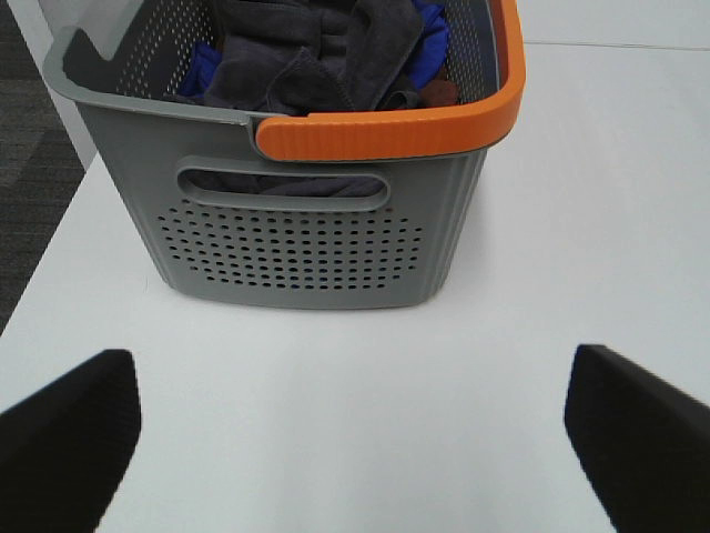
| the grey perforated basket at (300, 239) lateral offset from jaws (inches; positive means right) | -1.2 |
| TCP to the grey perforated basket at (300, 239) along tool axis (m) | 0.223 |
